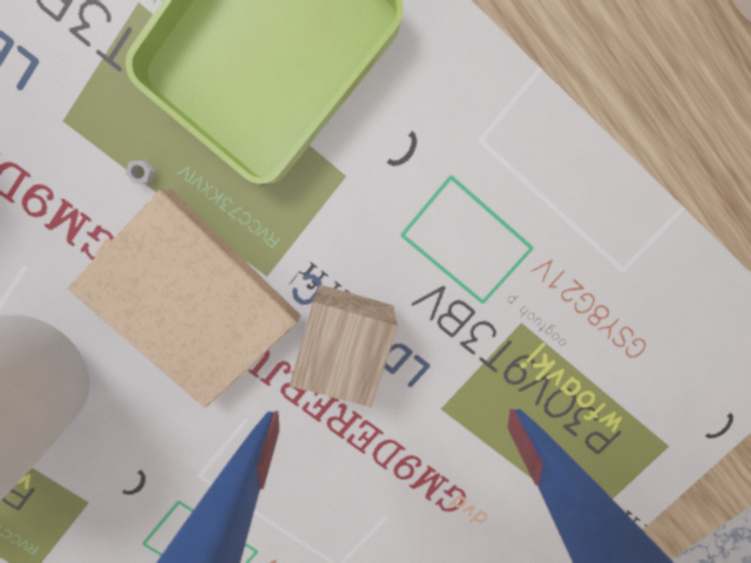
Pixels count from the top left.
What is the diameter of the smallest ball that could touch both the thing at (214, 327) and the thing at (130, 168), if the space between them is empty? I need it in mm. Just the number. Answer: 8
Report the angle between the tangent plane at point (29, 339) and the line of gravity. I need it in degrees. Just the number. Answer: 7
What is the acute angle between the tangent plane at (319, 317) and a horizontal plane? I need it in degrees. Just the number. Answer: 0
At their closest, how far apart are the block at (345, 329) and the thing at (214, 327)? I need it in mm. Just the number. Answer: 5
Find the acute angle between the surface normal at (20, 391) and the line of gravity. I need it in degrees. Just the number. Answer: 85
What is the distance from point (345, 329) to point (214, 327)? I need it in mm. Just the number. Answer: 65
